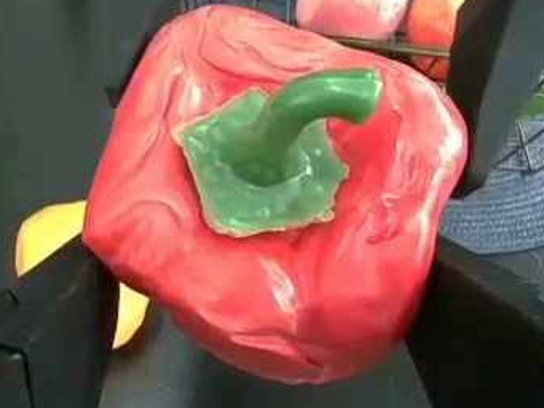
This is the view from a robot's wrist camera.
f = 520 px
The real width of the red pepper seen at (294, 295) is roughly 5.9 centimetres.
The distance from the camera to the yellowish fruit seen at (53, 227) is 23.9 centimetres.
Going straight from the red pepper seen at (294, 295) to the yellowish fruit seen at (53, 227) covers 17.6 centimetres.
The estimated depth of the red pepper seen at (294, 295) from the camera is 8.7 centimetres.
